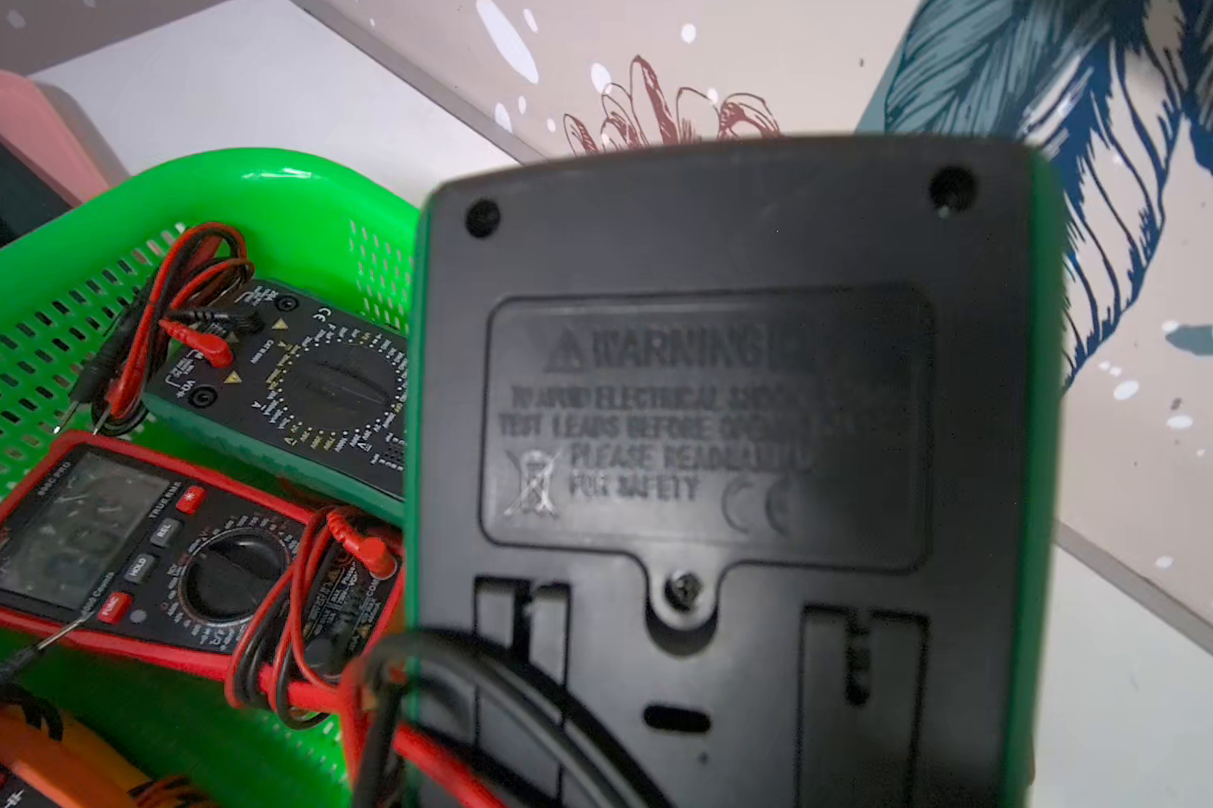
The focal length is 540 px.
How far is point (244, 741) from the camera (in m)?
0.251
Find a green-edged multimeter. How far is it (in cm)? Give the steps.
Location: (725, 407)
Edges: (408, 527), (1049, 547)
Apparent span = sqrt((1049 - 408)**2 + (547 - 527)**2) = 641 px
Actual span ~ 7.7 cm
Depth = focal length * actual span / apparent span = 540 * 7.7 / 641 = 6.5 cm
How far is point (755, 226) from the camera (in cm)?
6.4
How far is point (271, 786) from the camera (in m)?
0.247
